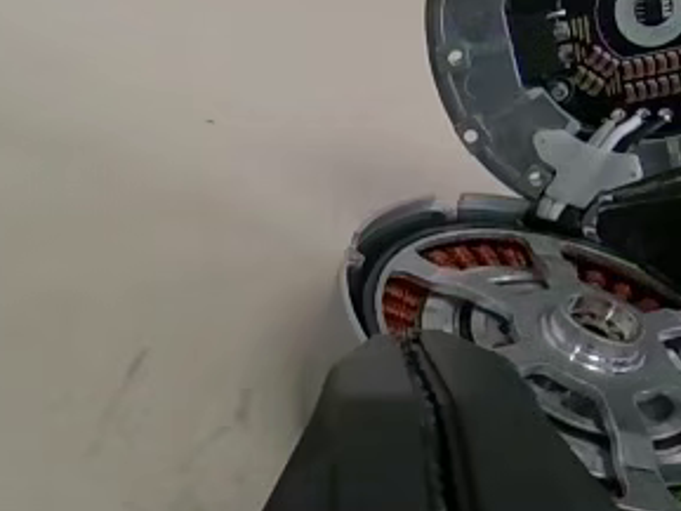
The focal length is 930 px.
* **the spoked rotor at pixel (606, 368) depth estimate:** 6.3 inches
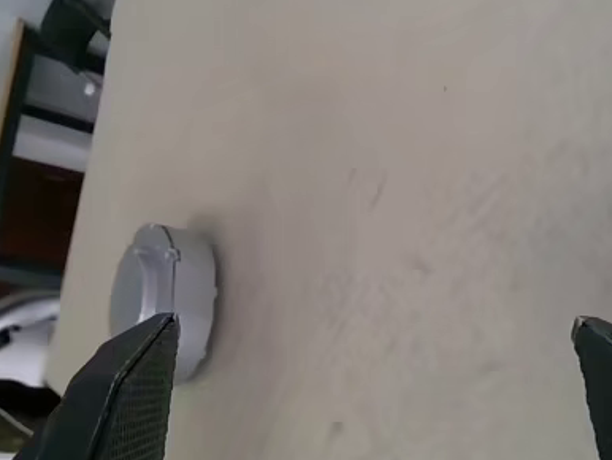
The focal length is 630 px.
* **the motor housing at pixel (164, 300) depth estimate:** 12.8 inches
